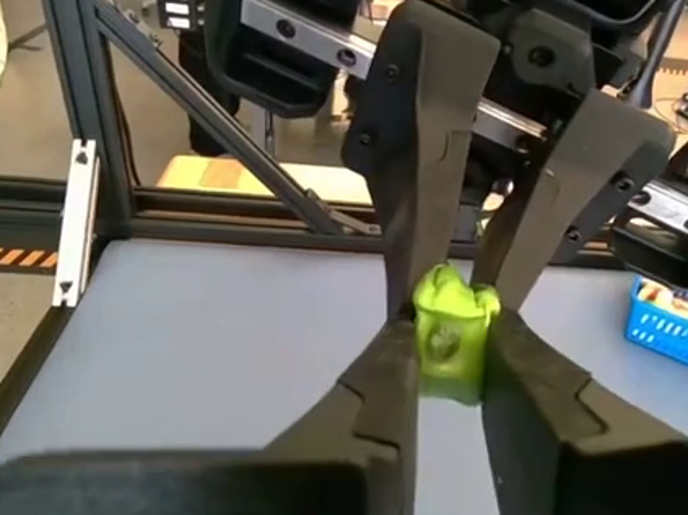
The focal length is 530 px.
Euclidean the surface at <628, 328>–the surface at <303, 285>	31.8 centimetres
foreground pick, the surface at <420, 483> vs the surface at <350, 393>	the surface at <350, 393>
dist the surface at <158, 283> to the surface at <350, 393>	47.8 centimetres
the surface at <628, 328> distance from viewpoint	48.7 centimetres
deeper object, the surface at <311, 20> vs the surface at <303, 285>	the surface at <303, 285>
